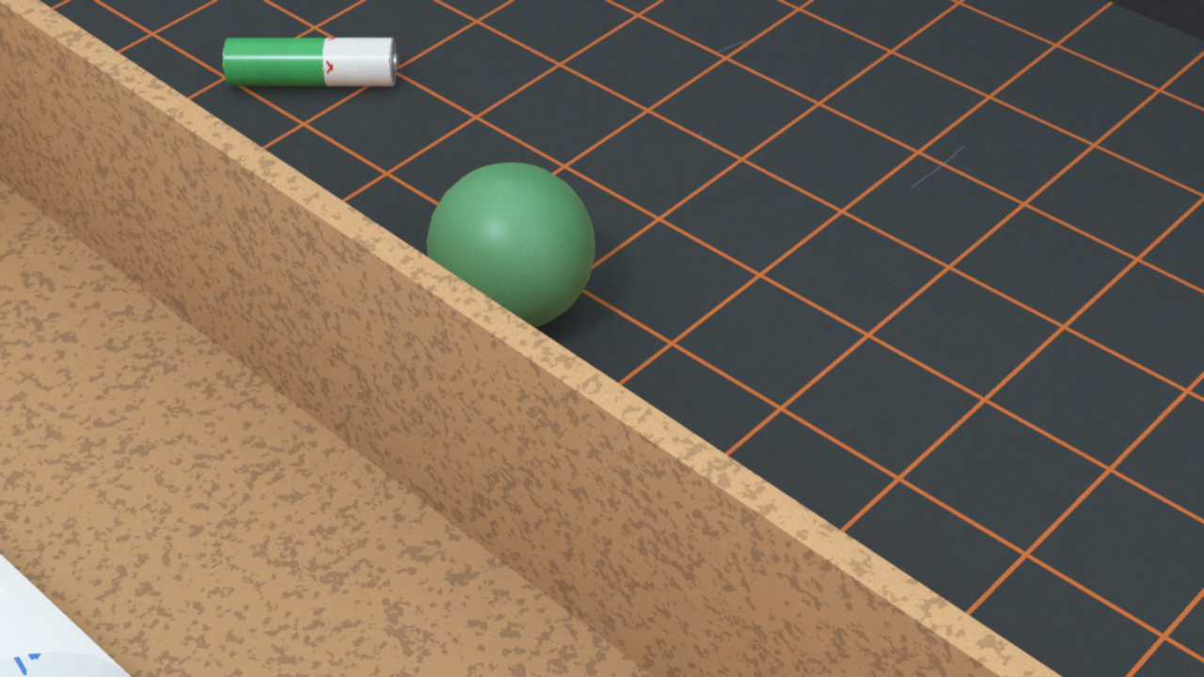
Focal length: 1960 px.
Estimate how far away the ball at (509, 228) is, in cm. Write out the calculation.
Actual size ≈ 4.1 cm
Edge pixels: (450, 189), (587, 279)
Apparent size = √((587 - 450)² + (279 - 189)²) = 164 px
Distance from the camera = focal length × actual size / apparent size = 1960 × 4.1 / 164 = 49.0 cm
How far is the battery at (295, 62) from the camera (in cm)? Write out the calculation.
Actual size ≈ 5.2 cm
Edge pixels: (223, 62), (398, 62)
Apparent size = 398 - 223 = 175 px
Distance from the camera = focal length × actual size / apparent size = 1960 × 5.2 / 175 = 58.2 cm
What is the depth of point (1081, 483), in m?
0.464
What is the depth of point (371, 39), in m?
0.582
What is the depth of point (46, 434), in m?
0.477
